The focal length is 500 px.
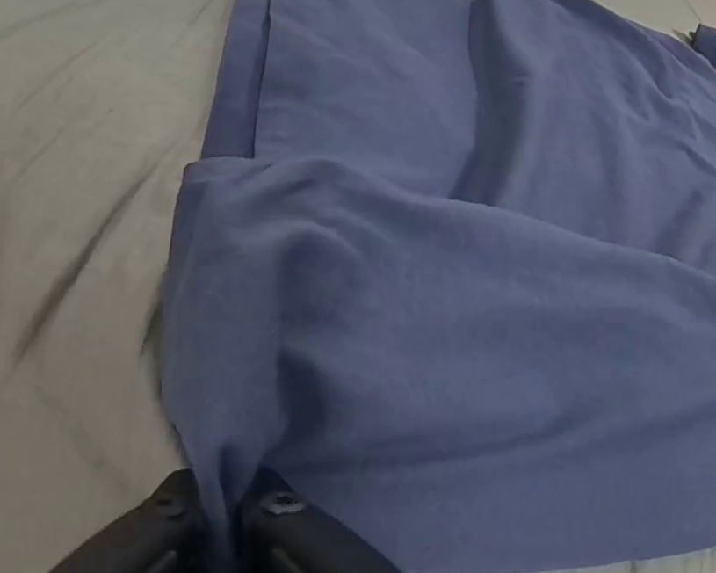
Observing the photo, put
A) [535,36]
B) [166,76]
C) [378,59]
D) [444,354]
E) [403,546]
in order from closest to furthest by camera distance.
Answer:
[403,546], [444,354], [166,76], [378,59], [535,36]

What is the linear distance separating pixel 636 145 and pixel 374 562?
26.8 centimetres

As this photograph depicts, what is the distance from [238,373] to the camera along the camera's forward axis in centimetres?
11.9

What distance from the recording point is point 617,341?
0.177 metres

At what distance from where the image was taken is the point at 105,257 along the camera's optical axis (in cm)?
14.0

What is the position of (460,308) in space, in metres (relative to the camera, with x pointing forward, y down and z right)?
(0.159, 0.007, 0.033)

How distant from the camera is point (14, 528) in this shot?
0.095m

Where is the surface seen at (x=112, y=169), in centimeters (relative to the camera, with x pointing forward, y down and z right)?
(15.7, -4.2, -8.5)

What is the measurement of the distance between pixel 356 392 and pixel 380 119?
11.7 cm

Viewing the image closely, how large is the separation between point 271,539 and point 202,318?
0.206ft

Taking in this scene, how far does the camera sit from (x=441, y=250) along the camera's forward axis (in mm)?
163

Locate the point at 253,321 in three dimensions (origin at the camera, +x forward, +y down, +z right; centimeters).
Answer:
(12.7, 0.9, -2.7)

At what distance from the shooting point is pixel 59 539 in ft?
0.323

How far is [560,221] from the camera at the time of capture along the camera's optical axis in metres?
0.202

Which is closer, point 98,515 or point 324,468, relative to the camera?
point 98,515

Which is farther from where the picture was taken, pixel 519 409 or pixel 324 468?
pixel 519 409

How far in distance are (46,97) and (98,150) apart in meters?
0.043

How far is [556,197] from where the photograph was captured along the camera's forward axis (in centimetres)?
20.8

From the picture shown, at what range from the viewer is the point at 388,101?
208 millimetres

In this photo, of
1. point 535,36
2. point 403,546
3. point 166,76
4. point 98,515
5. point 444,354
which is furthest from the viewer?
point 535,36

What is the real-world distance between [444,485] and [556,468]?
43mm

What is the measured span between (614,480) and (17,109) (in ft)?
0.877

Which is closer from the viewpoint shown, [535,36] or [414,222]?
[414,222]
